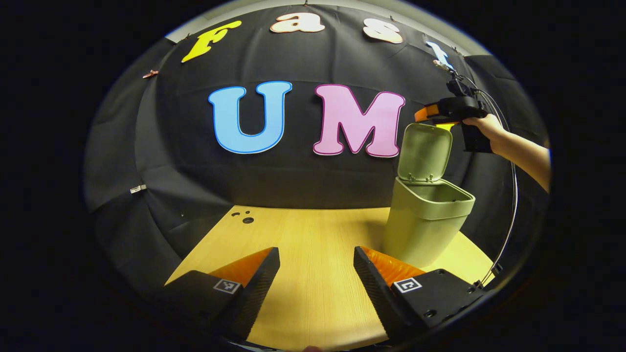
Taking depth into account, the pale green bin located at column 425, row 220 and the wooden table located at column 303, row 234 are 41.8 centimeters apart.
Taking depth into account, pixel column 258, row 132 and pixel column 199, row 187 are 39.4 centimeters apart.
Taking depth into account, pixel column 224, row 81 and pixel column 356, row 289 are 85.2 centimeters apart.
Taking depth into account, pixel column 331, row 282 and pixel column 206, row 183 are 63.7 centimeters apart.
From the viewpoint of this photo, pixel column 331, row 282 is 33.1 centimeters away.
Depth-wise, the wooden table located at column 303, row 234 exceeds the pale green bin located at column 425, row 220 by 28.5 centimeters.
From the lens, pixel column 199, row 187 is about 55.8 centimeters away.
In terms of distance to the camera, between pixel column 206, row 183 and pixel column 224, row 81 the larger belongs to pixel column 206, row 183.
